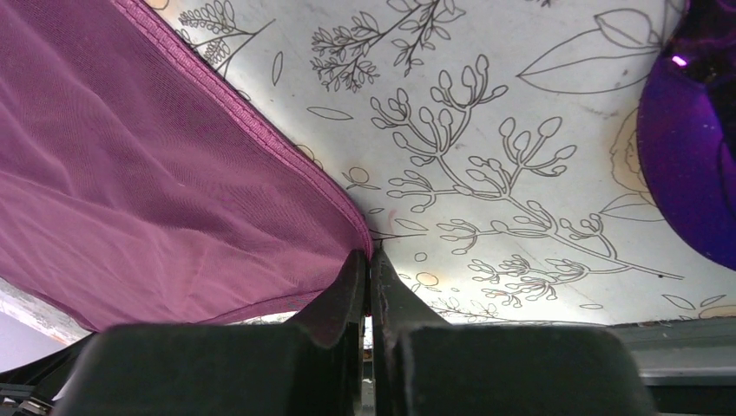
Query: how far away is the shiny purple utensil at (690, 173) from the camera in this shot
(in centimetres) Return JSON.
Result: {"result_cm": 7}
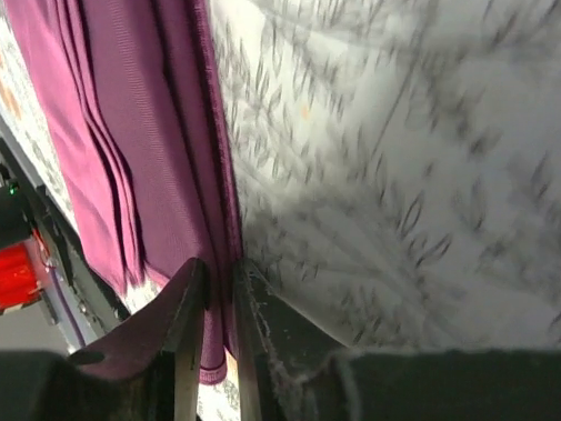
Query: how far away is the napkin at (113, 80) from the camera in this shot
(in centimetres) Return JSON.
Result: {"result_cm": 15}
